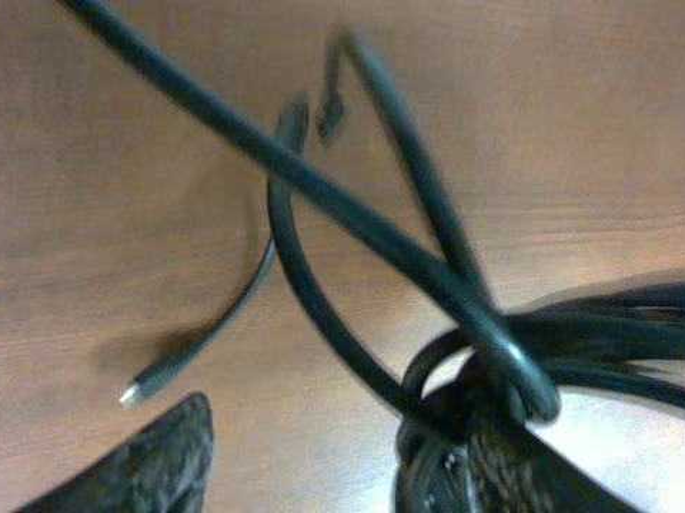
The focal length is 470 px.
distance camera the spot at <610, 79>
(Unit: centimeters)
39.1 centimeters.

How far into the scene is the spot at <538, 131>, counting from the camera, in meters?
0.358 meters.

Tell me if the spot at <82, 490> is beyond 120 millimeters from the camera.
No.

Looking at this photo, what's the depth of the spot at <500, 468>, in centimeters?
7.9 centimeters.

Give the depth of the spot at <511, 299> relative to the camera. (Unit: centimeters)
34.1 centimeters.

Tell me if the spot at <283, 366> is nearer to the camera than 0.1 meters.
No.

